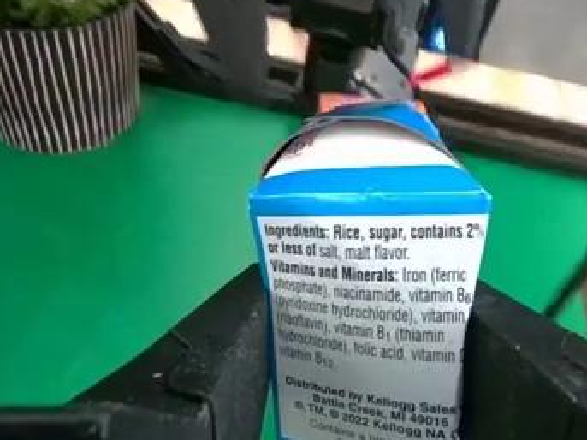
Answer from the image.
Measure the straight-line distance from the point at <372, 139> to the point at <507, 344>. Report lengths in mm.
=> 40 millimetres
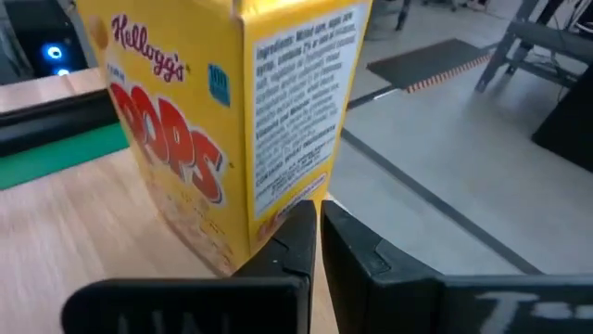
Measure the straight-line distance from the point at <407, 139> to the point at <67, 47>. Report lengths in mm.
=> 1898 millimetres
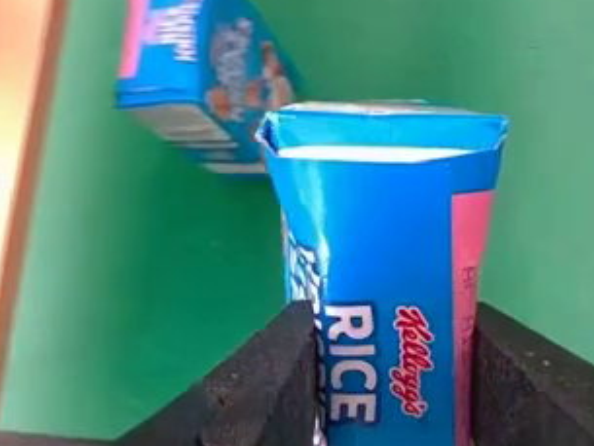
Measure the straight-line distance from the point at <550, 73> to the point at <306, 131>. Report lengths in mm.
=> 298 millimetres
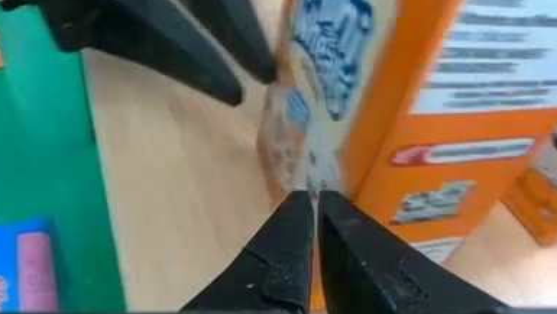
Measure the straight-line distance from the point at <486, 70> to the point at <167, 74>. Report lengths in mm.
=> 109 millimetres
